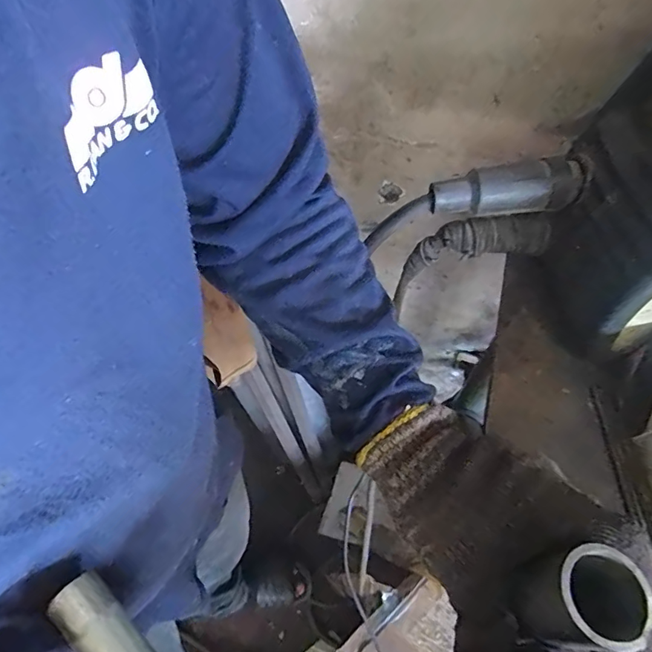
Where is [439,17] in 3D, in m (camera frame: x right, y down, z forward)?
(0.112, -0.304, 0.475)

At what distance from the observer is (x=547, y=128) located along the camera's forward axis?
52.0cm

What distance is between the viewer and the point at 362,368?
11.53 inches

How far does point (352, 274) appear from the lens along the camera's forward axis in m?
0.309

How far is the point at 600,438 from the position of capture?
35.6 centimetres

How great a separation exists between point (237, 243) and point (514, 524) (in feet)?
0.730

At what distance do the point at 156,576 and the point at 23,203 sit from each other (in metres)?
0.242

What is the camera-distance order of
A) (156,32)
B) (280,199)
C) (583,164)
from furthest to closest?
(583,164) → (280,199) → (156,32)

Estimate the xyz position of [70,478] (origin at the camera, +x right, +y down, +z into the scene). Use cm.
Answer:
(-12.0, 7.2, 22.3)

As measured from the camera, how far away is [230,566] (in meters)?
0.709

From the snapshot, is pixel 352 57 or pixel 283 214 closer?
pixel 283 214

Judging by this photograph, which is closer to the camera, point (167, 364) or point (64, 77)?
point (64, 77)

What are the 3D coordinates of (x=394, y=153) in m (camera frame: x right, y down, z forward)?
(0.086, -0.218, 0.608)

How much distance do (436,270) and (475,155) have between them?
0.197 m

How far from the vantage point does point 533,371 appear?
38.5 centimetres

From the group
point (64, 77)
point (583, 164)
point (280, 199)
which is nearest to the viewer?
point (64, 77)

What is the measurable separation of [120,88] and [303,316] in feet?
0.533

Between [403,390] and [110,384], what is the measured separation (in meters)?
0.162

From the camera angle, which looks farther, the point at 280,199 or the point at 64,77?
the point at 280,199

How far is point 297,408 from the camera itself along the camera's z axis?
3.117 ft

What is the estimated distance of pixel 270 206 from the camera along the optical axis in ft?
0.956

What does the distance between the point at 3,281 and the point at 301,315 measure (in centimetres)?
16.6

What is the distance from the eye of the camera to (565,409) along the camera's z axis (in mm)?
371
